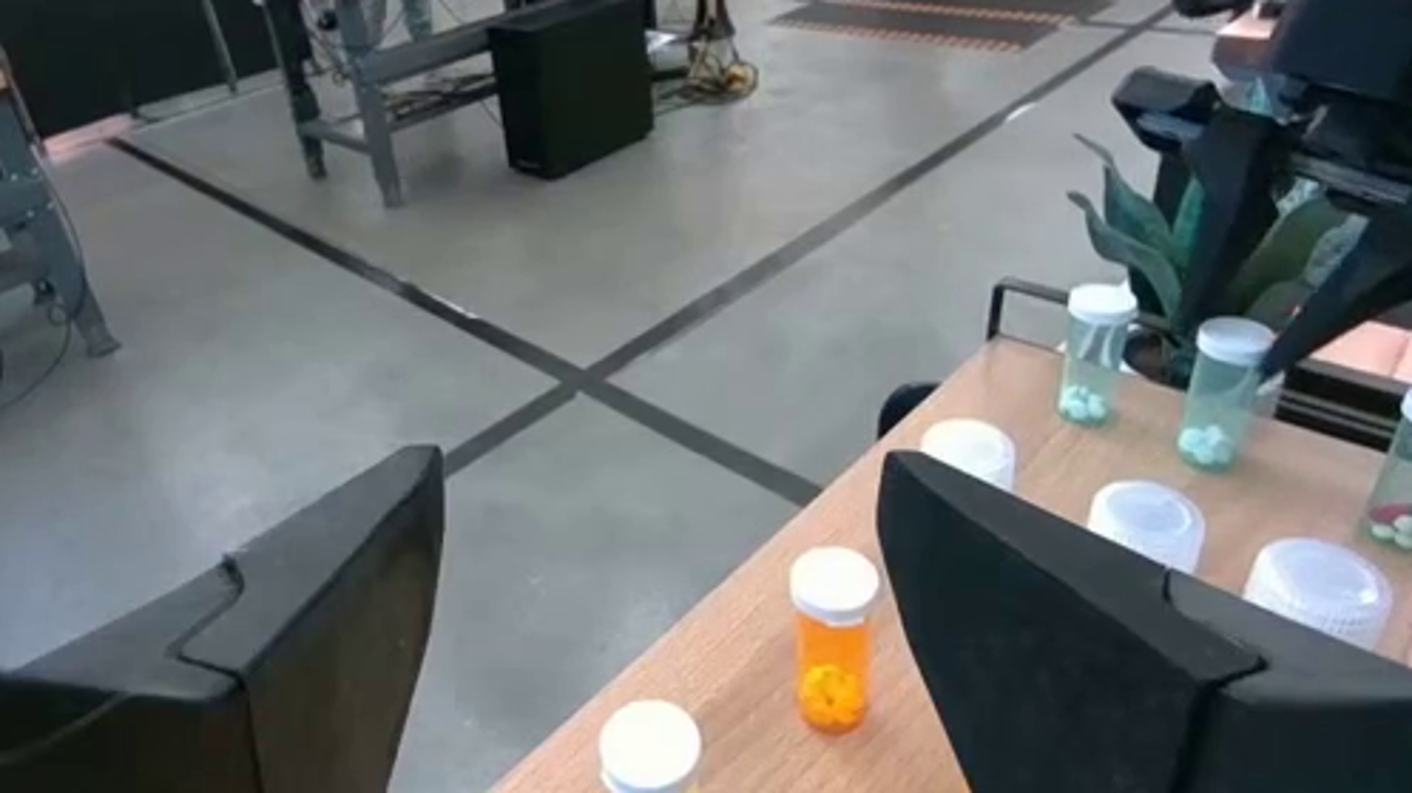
Find the true width of the orange medicine bottle at (x=833, y=572). Report lengths in centimeters. Tell me briefly.
Around 2.2 cm, I'd say.
Which one is farther, camera-wise: the orange medicine bottle at (x=833, y=572) or the white cap at (x=652, y=743)? Tell me briefly.
The orange medicine bottle is the farther one.
